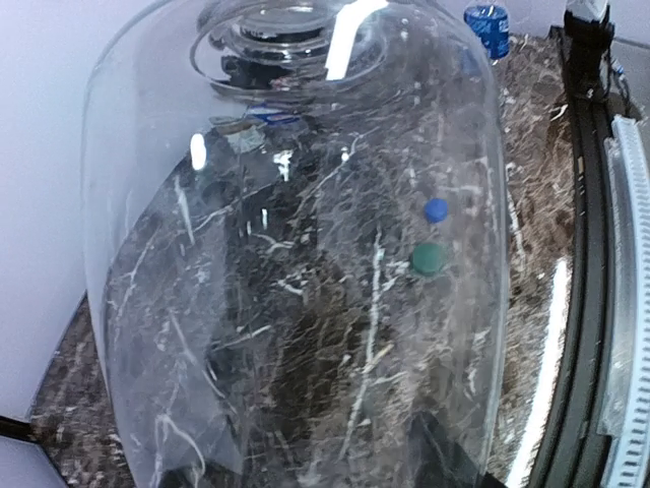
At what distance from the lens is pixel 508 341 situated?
0.305 metres

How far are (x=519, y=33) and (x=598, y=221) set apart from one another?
0.593m

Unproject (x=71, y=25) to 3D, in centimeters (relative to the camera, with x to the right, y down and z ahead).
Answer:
(-42.0, -37.5, 41.1)

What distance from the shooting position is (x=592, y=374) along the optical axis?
0.826 ft

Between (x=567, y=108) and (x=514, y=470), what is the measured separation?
0.519m

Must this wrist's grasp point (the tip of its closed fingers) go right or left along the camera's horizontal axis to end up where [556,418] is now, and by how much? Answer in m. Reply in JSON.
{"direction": "right", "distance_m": 0.224}

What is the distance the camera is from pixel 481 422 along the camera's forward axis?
0.273 m

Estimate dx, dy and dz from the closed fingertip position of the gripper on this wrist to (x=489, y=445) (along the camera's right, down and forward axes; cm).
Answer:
(15.8, 13.2, 16.7)

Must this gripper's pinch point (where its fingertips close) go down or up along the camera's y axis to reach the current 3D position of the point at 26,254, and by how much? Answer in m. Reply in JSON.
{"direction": "up", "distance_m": 0.038}

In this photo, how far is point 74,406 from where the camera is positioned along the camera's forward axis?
1.371ft

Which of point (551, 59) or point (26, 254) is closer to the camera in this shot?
point (26, 254)

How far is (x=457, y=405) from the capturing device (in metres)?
0.288

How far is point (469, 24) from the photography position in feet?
1.232

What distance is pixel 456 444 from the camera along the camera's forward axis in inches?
10.73

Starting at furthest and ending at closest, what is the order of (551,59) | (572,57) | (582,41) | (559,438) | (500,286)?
(551,59) → (572,57) → (582,41) → (500,286) → (559,438)

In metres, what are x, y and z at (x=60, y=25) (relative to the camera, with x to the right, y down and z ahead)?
(-0.432, -0.368, 0.393)

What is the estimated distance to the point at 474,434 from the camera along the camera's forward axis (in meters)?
0.270

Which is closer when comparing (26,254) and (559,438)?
(559,438)

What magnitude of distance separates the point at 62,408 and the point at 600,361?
2.425ft

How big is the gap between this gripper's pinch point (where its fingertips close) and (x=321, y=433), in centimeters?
24.6

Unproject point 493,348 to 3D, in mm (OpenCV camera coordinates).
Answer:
(176, 103, 308)

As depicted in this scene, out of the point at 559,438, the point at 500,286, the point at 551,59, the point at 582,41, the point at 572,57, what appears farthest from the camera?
the point at 551,59

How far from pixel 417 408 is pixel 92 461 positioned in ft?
1.472

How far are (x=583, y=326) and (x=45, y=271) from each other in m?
0.781

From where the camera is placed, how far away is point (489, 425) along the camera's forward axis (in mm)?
269

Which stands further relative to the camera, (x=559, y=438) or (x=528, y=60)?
(x=528, y=60)

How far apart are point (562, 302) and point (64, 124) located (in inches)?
29.81
